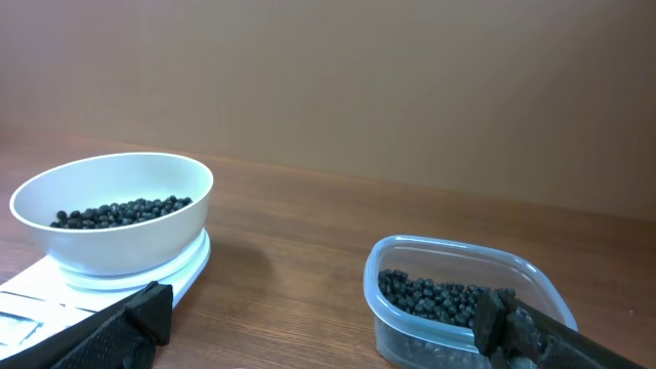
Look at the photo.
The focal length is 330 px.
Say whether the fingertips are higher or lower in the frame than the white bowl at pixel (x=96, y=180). In the frame, the fingertips appear lower than the white bowl at pixel (x=96, y=180).
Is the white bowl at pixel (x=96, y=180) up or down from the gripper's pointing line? In gripper coordinates, the vertical direction toward the white bowl at pixel (x=96, y=180) is down.
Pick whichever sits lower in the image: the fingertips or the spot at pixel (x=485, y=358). In the image, the spot at pixel (x=485, y=358) appears lower than the fingertips.
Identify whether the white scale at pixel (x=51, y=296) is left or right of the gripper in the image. Relative to my fingers, the white scale at pixel (x=51, y=296) is on my left.
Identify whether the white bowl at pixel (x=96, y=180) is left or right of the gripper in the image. Relative to my fingers, the white bowl at pixel (x=96, y=180) is on my left.
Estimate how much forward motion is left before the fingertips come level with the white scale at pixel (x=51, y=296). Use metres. Projected onto the approach axis, the distance from the fingertips to the white scale at pixel (x=51, y=296) comes to 0.148 metres.
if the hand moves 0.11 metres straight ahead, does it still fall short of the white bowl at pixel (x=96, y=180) yes
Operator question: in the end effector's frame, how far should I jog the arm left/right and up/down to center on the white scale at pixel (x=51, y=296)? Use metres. In the gripper's frame, pointing the fingers straight at the white scale at pixel (x=51, y=296) calls for a shift of 0.241 metres to the left and 0.139 metres down.
